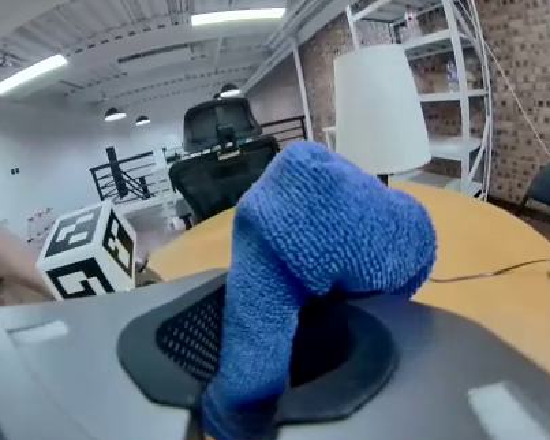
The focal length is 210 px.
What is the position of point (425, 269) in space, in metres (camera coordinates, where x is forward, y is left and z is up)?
(0.075, -0.059, -0.022)

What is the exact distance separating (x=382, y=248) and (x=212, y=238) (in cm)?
59.1

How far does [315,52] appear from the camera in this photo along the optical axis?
8.495 ft

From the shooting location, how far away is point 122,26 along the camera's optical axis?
154.0cm

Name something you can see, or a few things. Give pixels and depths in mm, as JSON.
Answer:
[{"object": "cloth", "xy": [329, 216], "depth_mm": 66}]

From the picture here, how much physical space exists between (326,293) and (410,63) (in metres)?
2.520

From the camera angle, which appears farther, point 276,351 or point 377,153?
point 377,153

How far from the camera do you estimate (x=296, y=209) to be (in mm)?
67

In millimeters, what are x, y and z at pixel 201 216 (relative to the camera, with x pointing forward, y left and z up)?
(891, 327, 8)

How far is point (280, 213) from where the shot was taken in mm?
68

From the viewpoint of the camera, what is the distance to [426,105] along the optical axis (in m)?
1.598

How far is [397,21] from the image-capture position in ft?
4.211

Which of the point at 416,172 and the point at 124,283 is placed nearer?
the point at 124,283

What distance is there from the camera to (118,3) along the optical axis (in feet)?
3.570

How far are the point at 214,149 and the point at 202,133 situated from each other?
81 millimetres

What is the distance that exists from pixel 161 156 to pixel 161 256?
239.0cm

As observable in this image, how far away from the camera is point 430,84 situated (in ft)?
4.719

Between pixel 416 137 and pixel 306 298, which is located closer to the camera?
pixel 306 298
